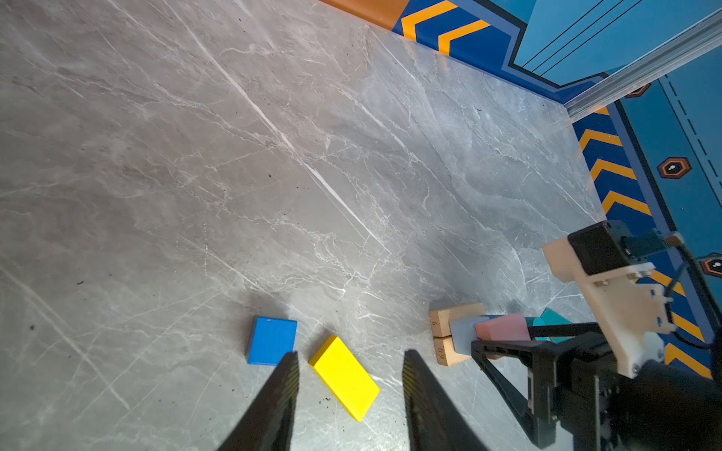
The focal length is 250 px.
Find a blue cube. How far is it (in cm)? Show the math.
Pixel: (272, 342)
Endpoints: (249, 339), (294, 345)
Apparent size = sqrt((294 - 249)^2 + (345 - 339)^2) = 45 px
Physical size: about 3.2 cm
Depth = focal length * physical size / apparent size = 250 * 3.2 / 45 = 17.8 cm
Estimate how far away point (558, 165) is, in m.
0.54
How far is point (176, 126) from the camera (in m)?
0.22
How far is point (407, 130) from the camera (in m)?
0.35
